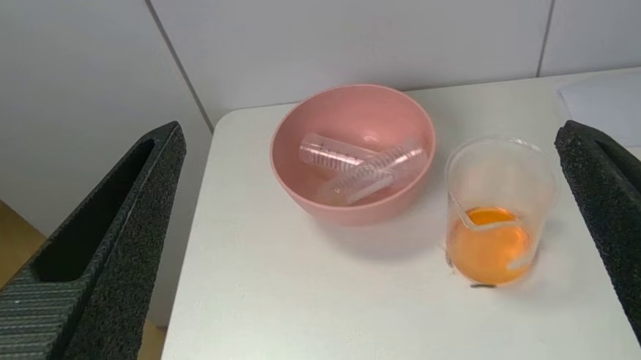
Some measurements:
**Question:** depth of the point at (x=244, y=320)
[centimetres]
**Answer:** The point at (x=244, y=320) sits about 42.9cm away.

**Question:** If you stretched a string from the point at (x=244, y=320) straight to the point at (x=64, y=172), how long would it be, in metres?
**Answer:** I get 0.442m.

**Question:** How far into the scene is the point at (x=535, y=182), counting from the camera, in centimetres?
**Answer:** It's 35.9cm away.

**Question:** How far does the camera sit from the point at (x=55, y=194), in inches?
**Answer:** Somewhere near 29.9in.

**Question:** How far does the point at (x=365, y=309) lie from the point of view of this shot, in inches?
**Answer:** The point at (x=365, y=309) sits about 16.2in away.

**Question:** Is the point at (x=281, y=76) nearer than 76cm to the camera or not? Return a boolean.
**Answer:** True

